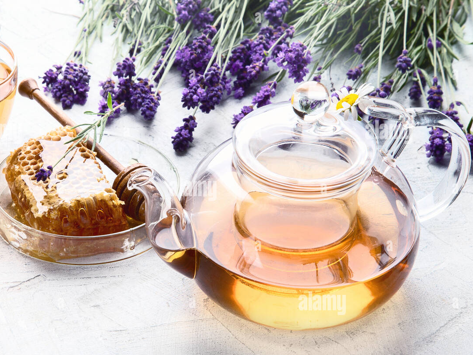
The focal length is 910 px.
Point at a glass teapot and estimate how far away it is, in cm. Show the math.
Position in the image: (301, 210)
Opposite edges: (159, 252), (470, 161)
Span in pixels = √((470 - 159)² + (252 - 161)²) = 324 px
True span ≈ 19.4 cm
Distance = focal length × true span / span in pixels = 910 × 19.4 / 324 = 54.5 cm
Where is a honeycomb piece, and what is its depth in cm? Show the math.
Position in the image: (63, 188)
Opposite edges: (15, 151), (120, 231)
Span in pixels = √((120 - 15)² + (231 - 151)²) = 132 px
True span ≈ 8.8 cm
Distance = focal length × true span / span in pixels = 910 × 8.8 / 132 = 60.7 cm
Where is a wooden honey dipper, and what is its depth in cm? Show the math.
Position in the image: (101, 153)
Opposite edges: (24, 79), (145, 218)
Span in pixels = √((145 - 24)² + (218 - 79)²) = 184 px
True span ≈ 12.8 cm
Distance = focal length × true span / span in pixels = 910 × 12.8 / 184 = 63.3 cm
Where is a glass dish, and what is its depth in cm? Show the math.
Position in the image: (81, 243)
Opposite edges: (9, 243), (179, 176)
Span in pixels = √((179 - 9)² + (243 - 176)²) = 183 px
True span ≈ 12.2 cm
Distance = focal length × true span / span in pixels = 910 × 12.2 / 183 = 60.7 cm
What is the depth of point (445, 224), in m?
0.64
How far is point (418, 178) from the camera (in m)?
0.67
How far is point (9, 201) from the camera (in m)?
0.64
